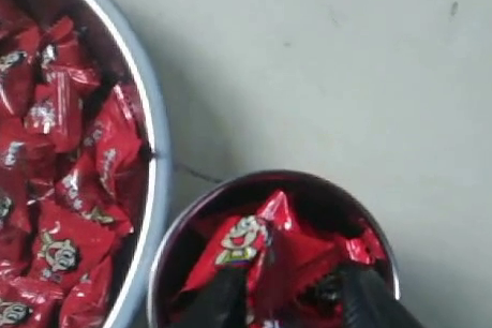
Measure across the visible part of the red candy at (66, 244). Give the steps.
Actual span ≈ 2.6 cm
Edge pixels: (50, 281), (80, 217)
Span in the image = sqrt((80 - 50)^2 + (281 - 217)^2) = 71 px
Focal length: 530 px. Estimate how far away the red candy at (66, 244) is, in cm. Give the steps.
Distance = focal length * actual span / span in the image = 530 * 2.6 / 71 = 19.4 cm
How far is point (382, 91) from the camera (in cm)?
24.4
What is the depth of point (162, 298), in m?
0.137
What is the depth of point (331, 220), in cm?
15.4
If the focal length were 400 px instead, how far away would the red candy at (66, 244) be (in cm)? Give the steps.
Distance = focal length * actual span / span in the image = 400 * 2.6 / 71 = 14.6 cm
